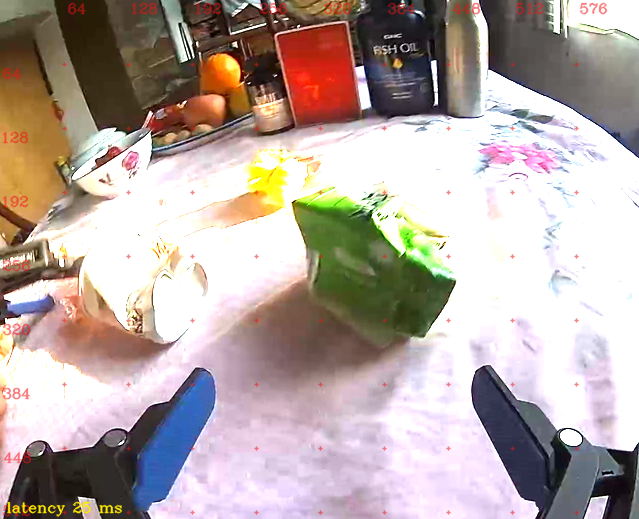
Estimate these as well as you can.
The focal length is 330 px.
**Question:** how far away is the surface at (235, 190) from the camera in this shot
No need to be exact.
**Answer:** 0.33 meters

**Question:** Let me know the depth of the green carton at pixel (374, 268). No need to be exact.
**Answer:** 0.14 meters

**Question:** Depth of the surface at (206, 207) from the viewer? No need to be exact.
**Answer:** 0.31 meters

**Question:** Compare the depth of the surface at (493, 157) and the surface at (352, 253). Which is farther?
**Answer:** the surface at (493, 157)

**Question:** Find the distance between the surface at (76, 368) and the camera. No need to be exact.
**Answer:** 0.19 meters

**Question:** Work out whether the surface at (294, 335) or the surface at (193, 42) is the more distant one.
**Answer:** the surface at (193, 42)

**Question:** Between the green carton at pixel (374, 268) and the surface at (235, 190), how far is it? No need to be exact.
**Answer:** 0.23 meters

